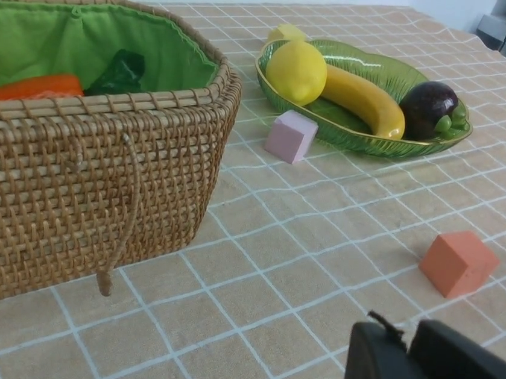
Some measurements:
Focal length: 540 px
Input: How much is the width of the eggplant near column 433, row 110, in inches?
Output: Around 2.6 in
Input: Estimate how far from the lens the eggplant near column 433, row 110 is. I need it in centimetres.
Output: Around 58.8 cm
